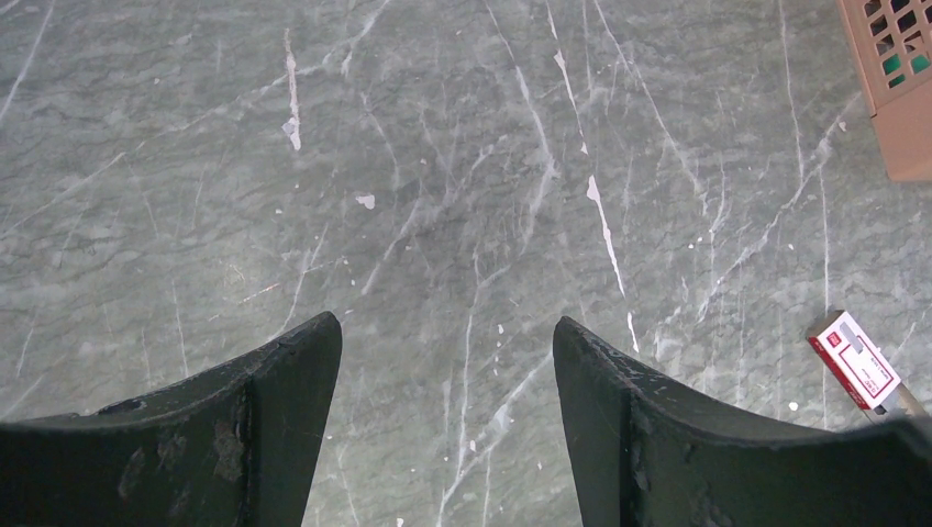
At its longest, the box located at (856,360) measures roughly 7.3 cm.
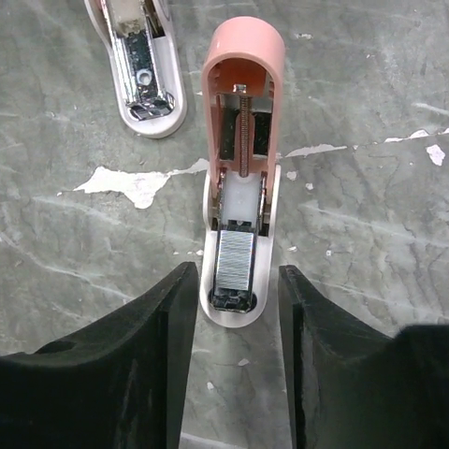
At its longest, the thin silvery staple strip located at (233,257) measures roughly 2.2 cm.
